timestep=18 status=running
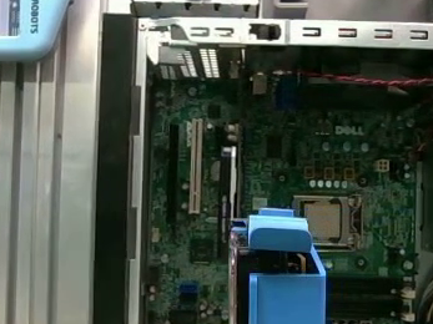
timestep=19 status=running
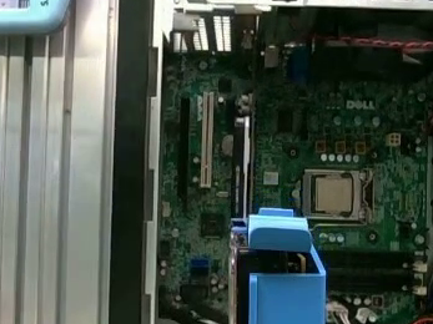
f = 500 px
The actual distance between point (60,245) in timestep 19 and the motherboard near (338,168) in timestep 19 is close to 11 inches.
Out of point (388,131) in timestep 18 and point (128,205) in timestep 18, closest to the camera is point (128,205) in timestep 18.
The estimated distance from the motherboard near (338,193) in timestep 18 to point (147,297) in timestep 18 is 8 inches.
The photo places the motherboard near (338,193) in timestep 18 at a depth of 18 inches.
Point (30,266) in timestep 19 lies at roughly 18 inches from the camera.
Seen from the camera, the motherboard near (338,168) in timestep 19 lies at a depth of 18 inches.
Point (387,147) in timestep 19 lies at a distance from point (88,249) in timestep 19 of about 12 inches.
